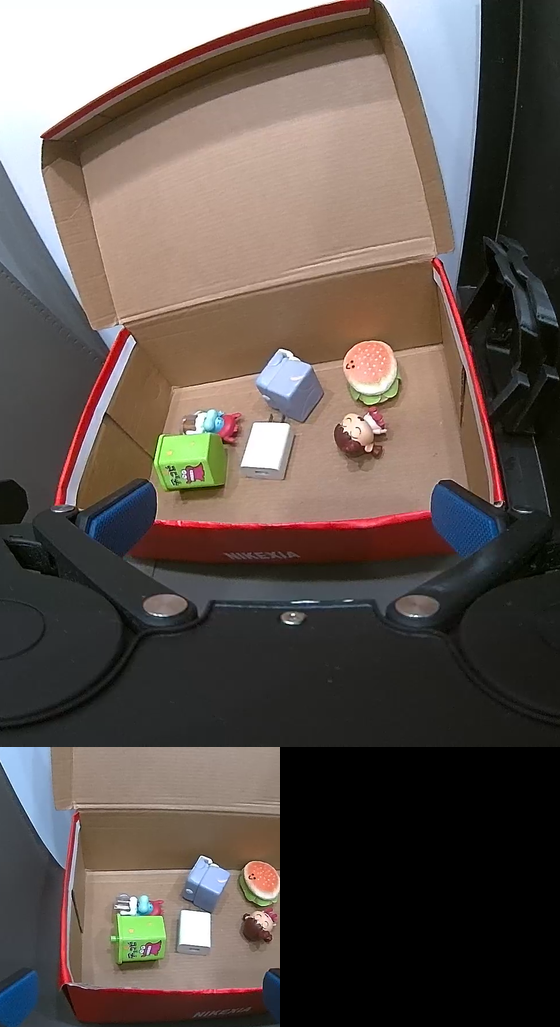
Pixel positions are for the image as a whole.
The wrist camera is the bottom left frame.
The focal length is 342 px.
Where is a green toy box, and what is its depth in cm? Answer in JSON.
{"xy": [141, 945], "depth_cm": 35.3}
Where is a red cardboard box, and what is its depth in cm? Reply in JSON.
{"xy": [155, 1003], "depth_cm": 29.0}
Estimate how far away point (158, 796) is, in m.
0.371
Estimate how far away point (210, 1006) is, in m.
0.306
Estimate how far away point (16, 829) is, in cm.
33.0
